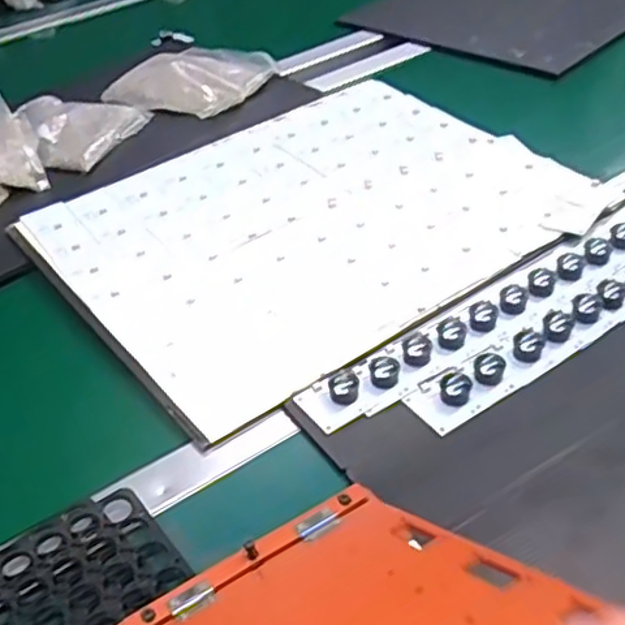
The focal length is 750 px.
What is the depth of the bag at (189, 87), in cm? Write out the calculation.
Opposite edges: (101, 100), (276, 69)
Real span ≈ 22.8 cm
Span in pixels = √((276 − 101)² + (100 − 69)²) = 178 px
Depth = focal length × real span / span in pixels = 750 × 22.8 / 178 = 96.1 cm
